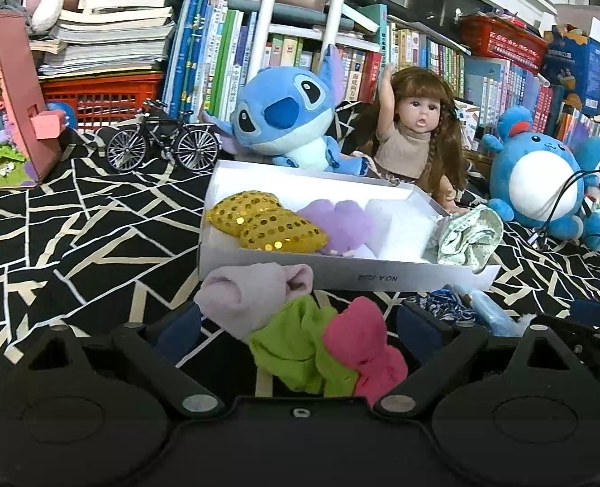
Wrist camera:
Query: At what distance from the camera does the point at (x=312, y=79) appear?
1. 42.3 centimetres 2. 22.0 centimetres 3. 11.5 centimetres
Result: 1
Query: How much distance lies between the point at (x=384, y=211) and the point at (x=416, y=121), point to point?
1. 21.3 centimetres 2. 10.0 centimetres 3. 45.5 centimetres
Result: 1
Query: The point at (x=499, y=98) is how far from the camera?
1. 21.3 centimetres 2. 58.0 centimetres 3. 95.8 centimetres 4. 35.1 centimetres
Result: 2
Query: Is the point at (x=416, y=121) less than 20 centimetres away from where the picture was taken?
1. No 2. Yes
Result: 1
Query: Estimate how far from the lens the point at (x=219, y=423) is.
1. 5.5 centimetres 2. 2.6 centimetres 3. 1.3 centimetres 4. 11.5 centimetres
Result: 1
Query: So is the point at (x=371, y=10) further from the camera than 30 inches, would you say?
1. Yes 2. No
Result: 2
